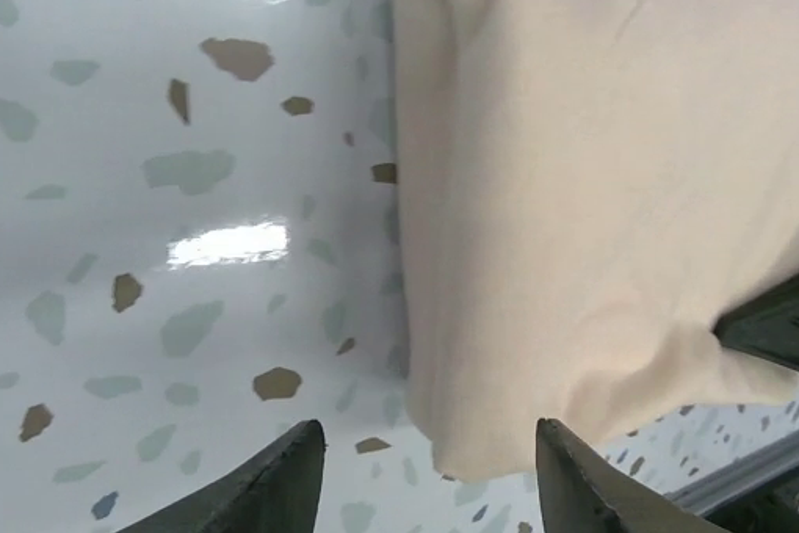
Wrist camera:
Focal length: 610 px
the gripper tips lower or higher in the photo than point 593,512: higher
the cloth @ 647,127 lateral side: right
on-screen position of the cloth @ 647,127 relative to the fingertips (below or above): above
